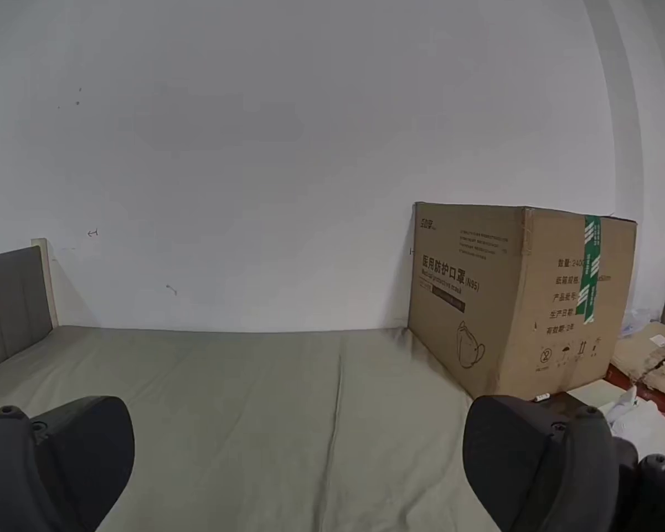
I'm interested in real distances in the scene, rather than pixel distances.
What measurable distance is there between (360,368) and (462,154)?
0.89 meters

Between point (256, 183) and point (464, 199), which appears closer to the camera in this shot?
point (256, 183)

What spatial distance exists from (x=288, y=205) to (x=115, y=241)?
68.3 cm

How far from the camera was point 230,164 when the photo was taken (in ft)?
3.37

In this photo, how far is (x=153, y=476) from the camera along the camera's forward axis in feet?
1.39

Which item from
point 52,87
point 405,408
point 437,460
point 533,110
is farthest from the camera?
point 533,110

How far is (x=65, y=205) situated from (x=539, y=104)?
2.08 m

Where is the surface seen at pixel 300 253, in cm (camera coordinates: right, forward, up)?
(-11.4, 113.3, 4.6)

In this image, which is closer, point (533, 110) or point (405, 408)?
point (405, 408)

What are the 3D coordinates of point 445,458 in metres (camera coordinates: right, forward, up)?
(0.233, 0.530, -0.380)

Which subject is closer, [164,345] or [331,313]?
[164,345]

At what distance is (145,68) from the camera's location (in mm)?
887

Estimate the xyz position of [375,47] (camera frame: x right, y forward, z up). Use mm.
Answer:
(187, 1006, 825)

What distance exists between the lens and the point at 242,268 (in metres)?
1.11

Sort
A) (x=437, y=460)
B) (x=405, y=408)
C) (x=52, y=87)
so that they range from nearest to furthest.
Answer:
(x=437, y=460)
(x=405, y=408)
(x=52, y=87)

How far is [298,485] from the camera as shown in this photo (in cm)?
46.6

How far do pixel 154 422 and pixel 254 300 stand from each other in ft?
2.02

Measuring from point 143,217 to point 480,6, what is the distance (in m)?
1.70

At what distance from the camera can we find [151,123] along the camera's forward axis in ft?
3.09

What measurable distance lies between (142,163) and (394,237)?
986 mm

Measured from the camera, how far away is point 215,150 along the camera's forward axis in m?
1.01

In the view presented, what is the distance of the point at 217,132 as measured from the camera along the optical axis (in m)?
0.99

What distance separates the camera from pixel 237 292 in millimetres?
1119
